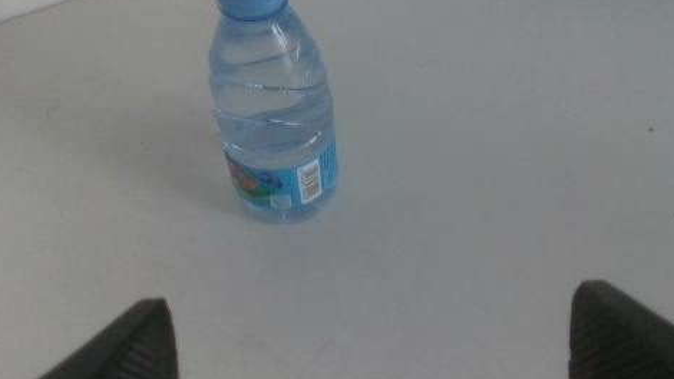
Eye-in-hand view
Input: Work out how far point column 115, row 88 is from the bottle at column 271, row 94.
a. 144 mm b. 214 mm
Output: b
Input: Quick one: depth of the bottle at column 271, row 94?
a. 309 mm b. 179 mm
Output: a
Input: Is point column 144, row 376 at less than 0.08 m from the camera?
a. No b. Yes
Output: a
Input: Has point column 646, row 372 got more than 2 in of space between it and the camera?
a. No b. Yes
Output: b
